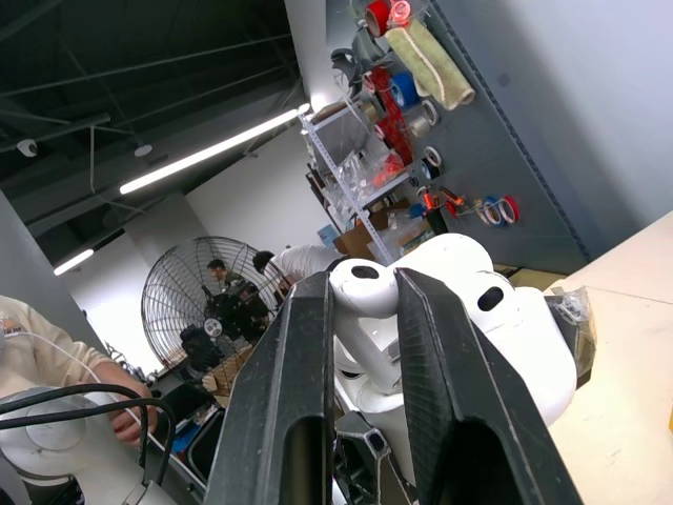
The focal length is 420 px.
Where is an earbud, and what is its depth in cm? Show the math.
Pixel: (363, 287)
Edge pixels: (363, 260), (363, 317)
Size in pixels = 317 - 260 = 57 px
Actual size ≈ 1.4 cm
Depth = focal length * actual size / size in pixels = 420 * 1.4 / 57 = 10.3 cm
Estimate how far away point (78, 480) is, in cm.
31.7
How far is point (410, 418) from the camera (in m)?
0.079
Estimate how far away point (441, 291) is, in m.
0.082
